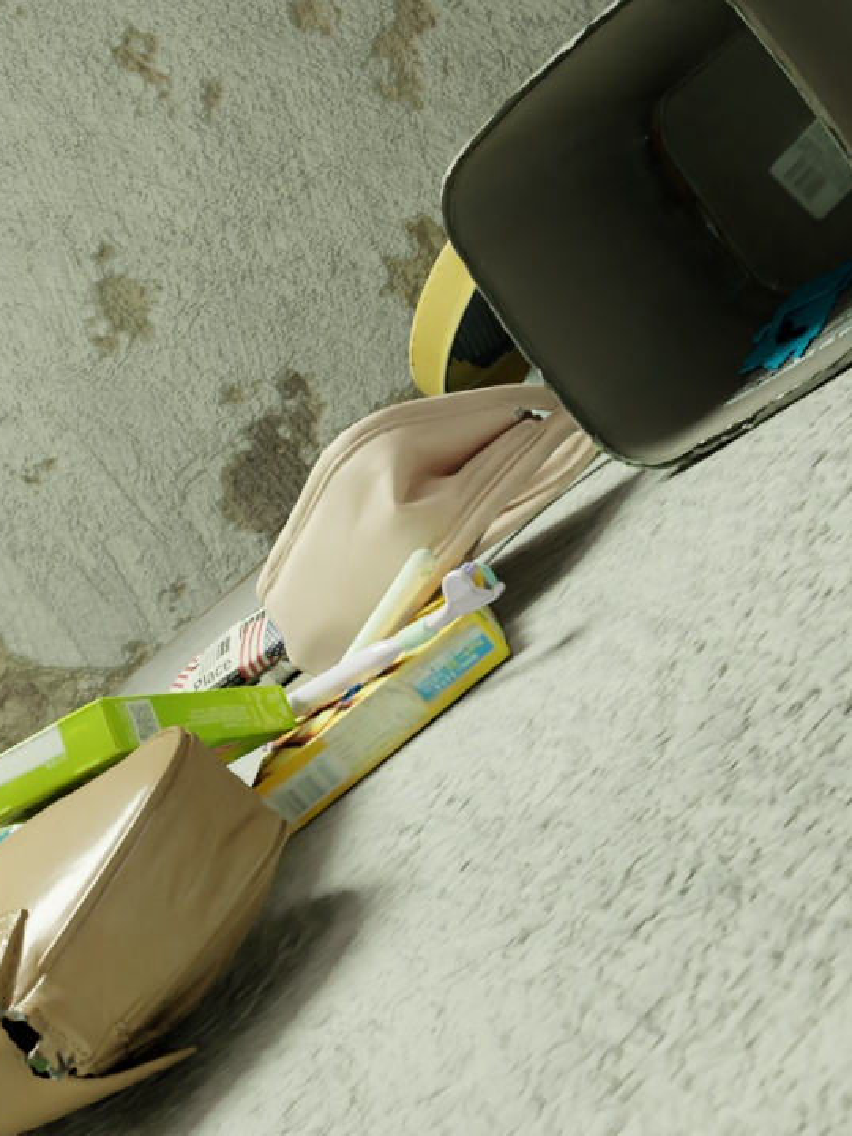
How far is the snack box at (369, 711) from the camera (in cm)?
71.6
